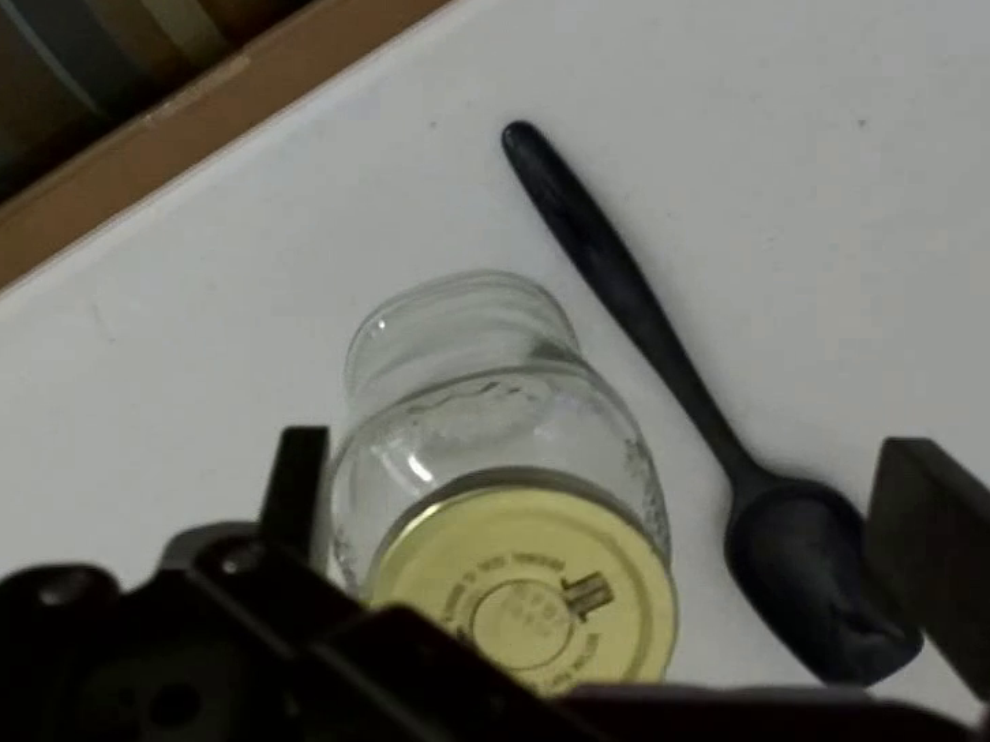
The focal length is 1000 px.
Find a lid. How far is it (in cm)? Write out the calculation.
Pixel: (517, 558)
Edge pixels: (416, 510), (672, 646)
Span in pixels = sqrt((672 - 416)**2 + (646 - 510)**2) = 290 px
Real span ~ 6.0 cm
Depth = focal length * real span / span in pixels = 1000 * 6.0 / 290 = 20.7 cm
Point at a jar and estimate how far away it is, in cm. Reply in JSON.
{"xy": [494, 497], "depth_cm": 20.5}
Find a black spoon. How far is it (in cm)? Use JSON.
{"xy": [827, 610], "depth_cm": 37.1}
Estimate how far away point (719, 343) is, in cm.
37.3
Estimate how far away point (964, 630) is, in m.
0.135
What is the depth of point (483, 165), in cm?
35.3
